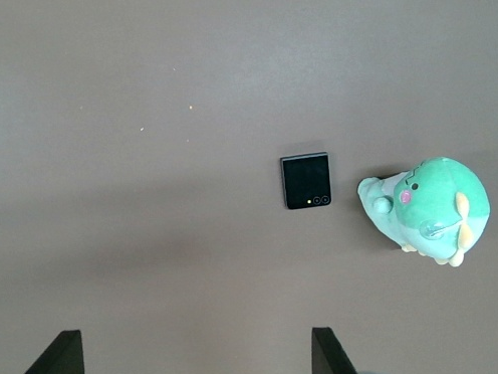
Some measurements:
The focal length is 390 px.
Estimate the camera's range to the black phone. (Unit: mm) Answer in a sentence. The camera is separated from the black phone by 604 mm.
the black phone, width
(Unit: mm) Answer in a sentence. The true width of the black phone is 70 mm.
